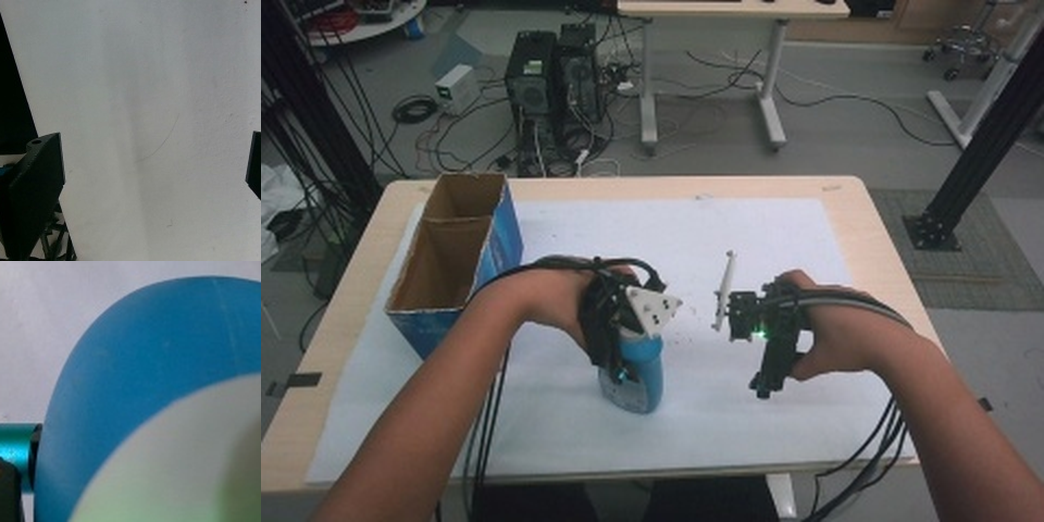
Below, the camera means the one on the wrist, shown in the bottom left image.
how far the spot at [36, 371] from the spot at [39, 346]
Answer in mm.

14

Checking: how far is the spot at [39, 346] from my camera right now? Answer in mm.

218

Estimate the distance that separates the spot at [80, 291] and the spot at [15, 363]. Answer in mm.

54

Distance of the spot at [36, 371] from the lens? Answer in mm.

217

